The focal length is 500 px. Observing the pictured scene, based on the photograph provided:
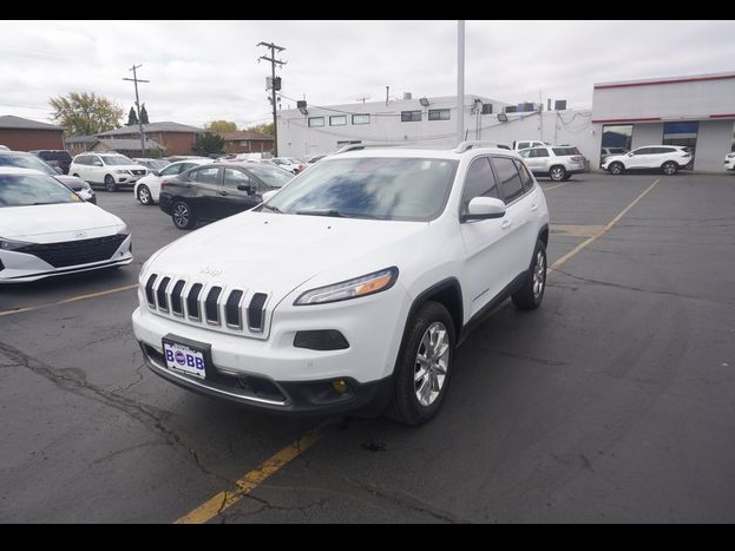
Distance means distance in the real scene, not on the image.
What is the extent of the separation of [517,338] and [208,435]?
299 centimetres

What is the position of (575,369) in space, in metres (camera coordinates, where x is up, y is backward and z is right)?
(-0.78, -4.15, 1.71)

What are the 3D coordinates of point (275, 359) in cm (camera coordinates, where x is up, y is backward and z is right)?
(-44, -263, -48)

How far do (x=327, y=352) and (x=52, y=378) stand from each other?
279cm

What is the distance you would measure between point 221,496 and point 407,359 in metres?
1.26

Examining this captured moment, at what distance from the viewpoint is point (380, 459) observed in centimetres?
298

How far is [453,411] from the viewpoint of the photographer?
3524mm

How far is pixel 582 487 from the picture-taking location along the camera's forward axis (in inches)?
106

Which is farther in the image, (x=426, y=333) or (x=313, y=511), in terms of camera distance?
(x=426, y=333)

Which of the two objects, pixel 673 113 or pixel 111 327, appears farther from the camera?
pixel 673 113

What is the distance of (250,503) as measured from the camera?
263 centimetres

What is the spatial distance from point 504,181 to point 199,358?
3353mm

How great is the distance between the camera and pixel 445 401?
144 inches

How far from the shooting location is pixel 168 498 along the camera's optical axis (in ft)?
8.71

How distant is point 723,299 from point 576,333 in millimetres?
2434

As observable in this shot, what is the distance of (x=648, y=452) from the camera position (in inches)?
118

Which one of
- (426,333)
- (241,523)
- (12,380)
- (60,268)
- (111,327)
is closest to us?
(241,523)

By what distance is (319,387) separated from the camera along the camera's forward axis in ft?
8.92

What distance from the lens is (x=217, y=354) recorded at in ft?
9.05

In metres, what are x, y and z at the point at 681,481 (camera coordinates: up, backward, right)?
(-1.11, -2.72, 1.69)

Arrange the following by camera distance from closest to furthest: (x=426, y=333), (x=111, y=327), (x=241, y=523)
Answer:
(x=241, y=523) < (x=426, y=333) < (x=111, y=327)

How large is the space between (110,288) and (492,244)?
522 centimetres
